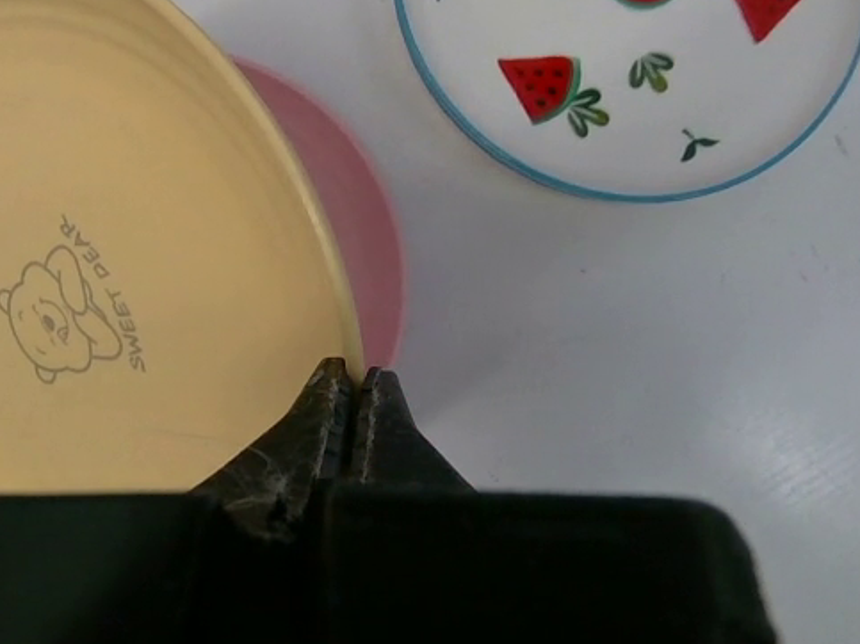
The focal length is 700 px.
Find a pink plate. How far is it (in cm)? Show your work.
Location: (342, 171)
Opposite edges: (292, 83), (401, 334)
Span in pixels = √((401 − 292)² + (334 − 83)²) = 274 px
Physical span ≈ 11.8 cm
Distance from the camera = focal length × physical span ÷ span in pixels = 700 × 11.8 ÷ 274 = 30.1 cm
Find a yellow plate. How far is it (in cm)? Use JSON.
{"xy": [81, 274], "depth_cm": 17.3}
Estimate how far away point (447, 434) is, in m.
0.32
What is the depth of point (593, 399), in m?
0.32
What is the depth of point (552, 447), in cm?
31.7
